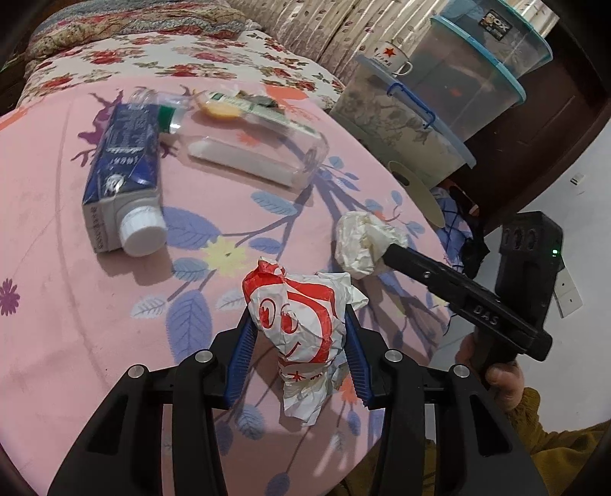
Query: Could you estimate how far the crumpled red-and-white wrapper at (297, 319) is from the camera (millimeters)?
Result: 97mm from the camera.
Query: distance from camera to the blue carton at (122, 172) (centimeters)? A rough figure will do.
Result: Close to 9cm.
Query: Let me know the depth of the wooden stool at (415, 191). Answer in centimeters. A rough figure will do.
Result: Approximately 61cm.
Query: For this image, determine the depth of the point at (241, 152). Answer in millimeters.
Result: I'd say 234mm.
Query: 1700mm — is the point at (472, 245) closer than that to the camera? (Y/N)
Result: Y
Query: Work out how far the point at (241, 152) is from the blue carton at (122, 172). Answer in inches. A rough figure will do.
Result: It comes to 6in.
